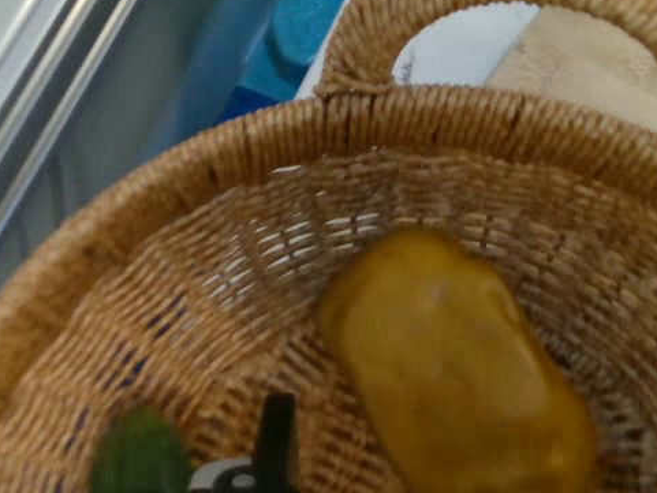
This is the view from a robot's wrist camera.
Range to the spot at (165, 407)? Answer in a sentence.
The depth at the spot at (165, 407) is 268 millimetres.

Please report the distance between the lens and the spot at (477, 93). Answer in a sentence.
In camera coordinates, the spot at (477, 93) has a depth of 224 millimetres.

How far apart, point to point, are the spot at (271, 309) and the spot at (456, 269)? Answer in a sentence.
Between the spot at (271, 309) and the spot at (456, 269), the distance is 72 millimetres.

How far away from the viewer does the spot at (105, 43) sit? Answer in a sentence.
Measured from the camera, the spot at (105, 43) is 432 millimetres away.

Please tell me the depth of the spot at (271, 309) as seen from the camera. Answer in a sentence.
The distance between the camera and the spot at (271, 309) comes out to 276 millimetres.

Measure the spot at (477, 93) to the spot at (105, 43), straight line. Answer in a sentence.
The distance of the spot at (477, 93) from the spot at (105, 43) is about 267 millimetres.

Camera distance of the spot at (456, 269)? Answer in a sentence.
The distance from the camera to the spot at (456, 269) is 232 millimetres.

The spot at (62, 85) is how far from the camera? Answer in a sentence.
Relative to the camera, the spot at (62, 85) sits at a depth of 410 millimetres.

